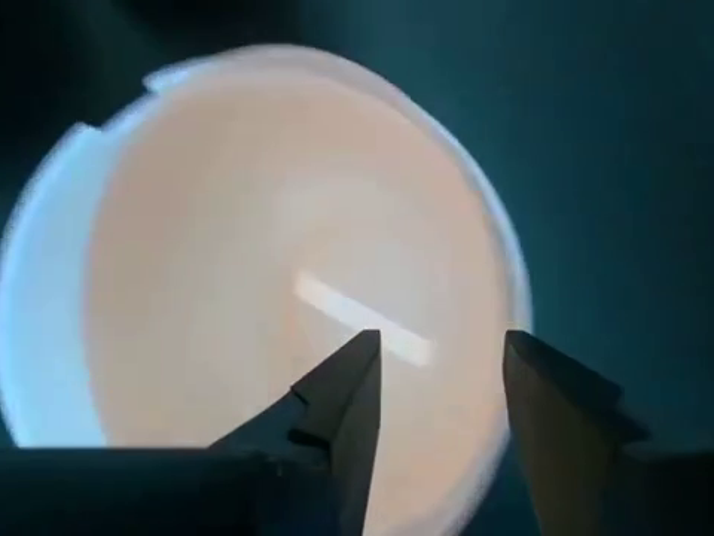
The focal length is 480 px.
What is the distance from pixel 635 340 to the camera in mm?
249

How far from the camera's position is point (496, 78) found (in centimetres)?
27.0

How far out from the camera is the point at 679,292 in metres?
0.25

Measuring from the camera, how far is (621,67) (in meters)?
0.26

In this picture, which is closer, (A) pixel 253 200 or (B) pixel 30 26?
(A) pixel 253 200

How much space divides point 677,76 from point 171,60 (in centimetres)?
29.2

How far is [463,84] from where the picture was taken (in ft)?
0.89

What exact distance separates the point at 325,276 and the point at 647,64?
21.7cm

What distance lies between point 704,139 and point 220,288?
26.9cm

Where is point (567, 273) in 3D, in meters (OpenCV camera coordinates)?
(0.115, 0.003, 0.256)

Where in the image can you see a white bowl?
(23, 283)

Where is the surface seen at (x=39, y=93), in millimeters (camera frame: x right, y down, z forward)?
(-191, -105, 300)

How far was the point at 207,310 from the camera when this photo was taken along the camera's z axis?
0.743 feet

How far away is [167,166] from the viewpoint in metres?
0.21

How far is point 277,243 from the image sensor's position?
9.00 inches

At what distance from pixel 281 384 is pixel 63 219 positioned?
0.11 meters
